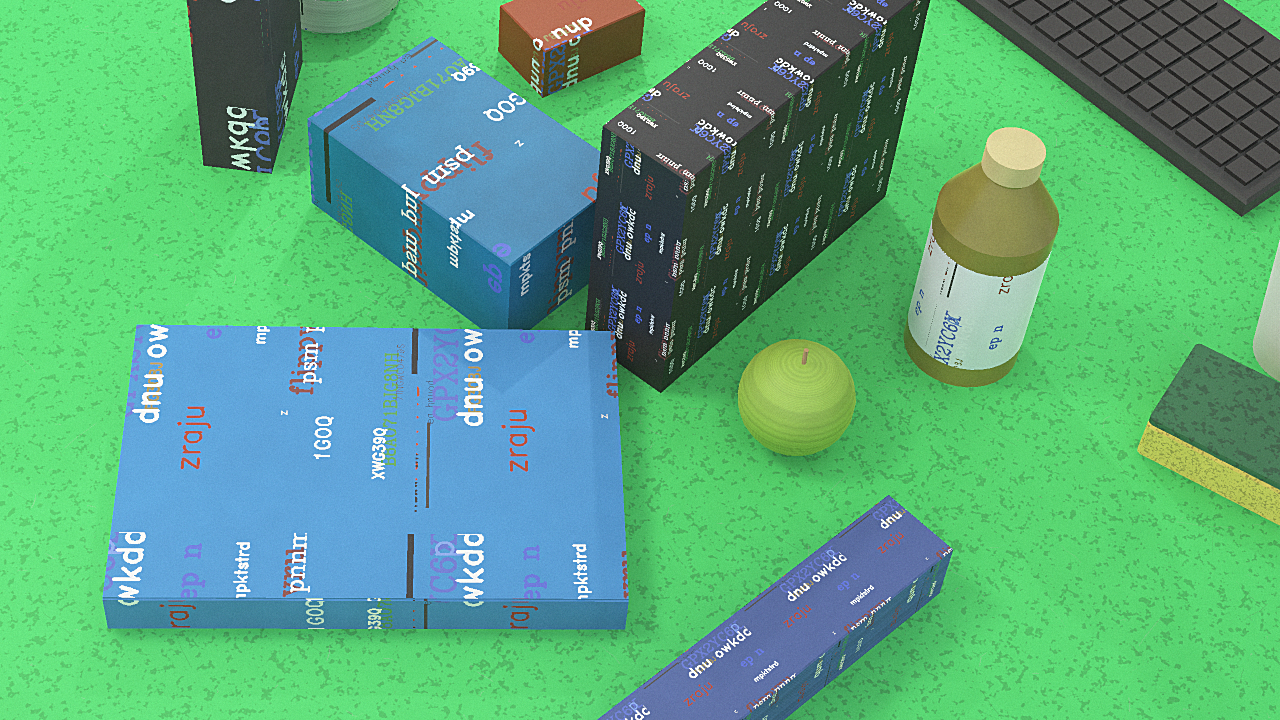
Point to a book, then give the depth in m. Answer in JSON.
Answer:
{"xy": [369, 480], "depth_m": 1.124}

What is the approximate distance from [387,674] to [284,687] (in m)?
0.049

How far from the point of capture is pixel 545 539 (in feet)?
3.638

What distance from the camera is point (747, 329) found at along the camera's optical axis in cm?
123.9

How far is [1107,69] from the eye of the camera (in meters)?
1.372

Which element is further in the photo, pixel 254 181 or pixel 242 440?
pixel 254 181

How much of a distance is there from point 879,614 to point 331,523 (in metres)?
0.269

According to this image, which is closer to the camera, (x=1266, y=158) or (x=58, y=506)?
(x=58, y=506)

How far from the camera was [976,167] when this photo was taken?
1.151 m

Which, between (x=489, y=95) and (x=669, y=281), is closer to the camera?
(x=669, y=281)

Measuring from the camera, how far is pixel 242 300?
1.225m

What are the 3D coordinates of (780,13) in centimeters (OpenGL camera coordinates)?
(7.2, 17.8, -116.3)

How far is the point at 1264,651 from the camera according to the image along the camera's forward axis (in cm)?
112.9

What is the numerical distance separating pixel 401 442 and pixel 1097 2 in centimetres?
55.4

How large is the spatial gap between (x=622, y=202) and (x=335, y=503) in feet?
0.674

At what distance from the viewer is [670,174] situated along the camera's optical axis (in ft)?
3.570

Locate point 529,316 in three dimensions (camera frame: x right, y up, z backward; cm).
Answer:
(-5.9, 2.3, -121.7)

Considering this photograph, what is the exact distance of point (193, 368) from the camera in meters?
1.160
